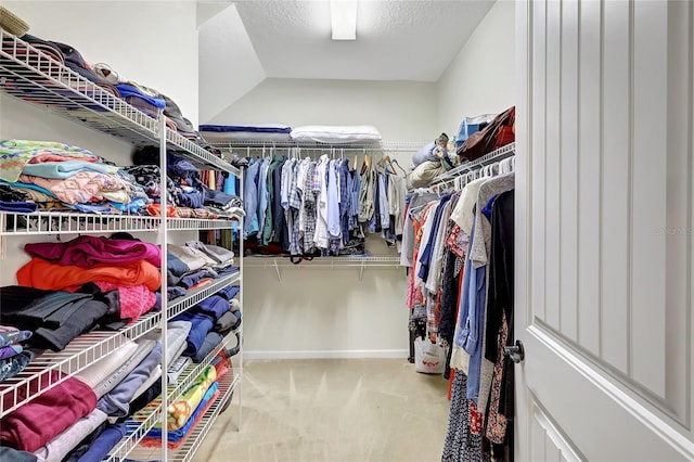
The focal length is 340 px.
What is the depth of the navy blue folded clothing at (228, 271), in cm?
198.3
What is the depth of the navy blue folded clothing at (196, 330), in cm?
155.3
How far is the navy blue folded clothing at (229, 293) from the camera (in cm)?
195.7
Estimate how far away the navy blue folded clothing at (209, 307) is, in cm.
171.2
